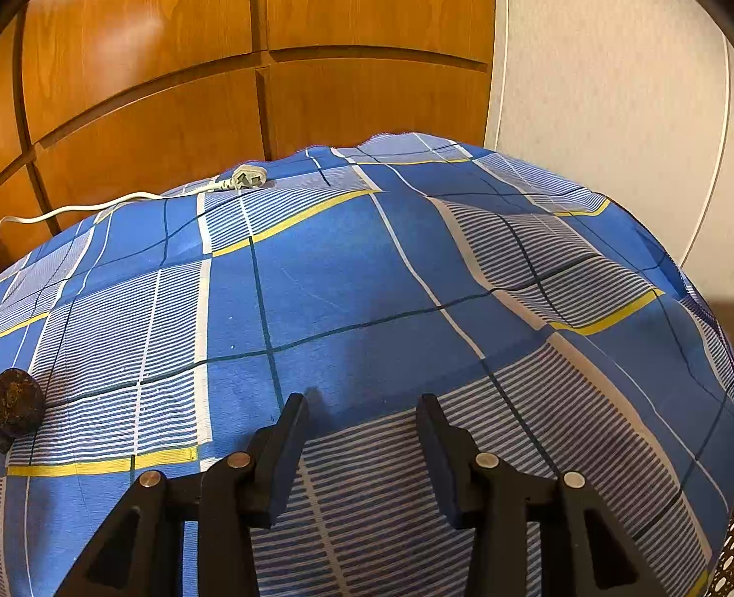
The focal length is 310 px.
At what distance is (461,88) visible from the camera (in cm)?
42.4

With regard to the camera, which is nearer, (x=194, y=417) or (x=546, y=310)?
(x=194, y=417)

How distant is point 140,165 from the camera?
0.314 meters

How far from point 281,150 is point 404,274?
32.4 cm

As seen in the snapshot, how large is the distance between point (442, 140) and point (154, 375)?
1.519ft

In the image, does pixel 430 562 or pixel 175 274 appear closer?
pixel 430 562

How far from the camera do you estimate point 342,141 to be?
424 mm

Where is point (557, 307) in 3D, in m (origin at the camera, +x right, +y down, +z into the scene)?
(0.124, 0.004, 0.171)

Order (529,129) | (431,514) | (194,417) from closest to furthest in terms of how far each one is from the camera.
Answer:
(431,514) → (194,417) → (529,129)

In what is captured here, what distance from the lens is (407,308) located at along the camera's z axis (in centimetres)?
16.8

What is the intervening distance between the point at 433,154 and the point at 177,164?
361 millimetres

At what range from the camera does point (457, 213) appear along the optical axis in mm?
201

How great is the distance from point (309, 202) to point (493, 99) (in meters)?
0.469

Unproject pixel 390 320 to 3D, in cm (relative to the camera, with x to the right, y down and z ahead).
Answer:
(1.3, 1.2, 16.1)

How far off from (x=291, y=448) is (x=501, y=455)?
8.2cm

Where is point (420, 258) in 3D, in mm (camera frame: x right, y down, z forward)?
(35, -26, 199)

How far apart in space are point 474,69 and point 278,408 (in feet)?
1.933

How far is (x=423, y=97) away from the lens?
16.43 inches

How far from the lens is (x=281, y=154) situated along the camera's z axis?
0.400 metres

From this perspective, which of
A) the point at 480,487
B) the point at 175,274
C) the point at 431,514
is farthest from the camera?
the point at 175,274

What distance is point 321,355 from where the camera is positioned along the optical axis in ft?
0.472

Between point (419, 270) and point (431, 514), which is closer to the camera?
point (431, 514)

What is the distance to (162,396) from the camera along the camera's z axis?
0.120 m
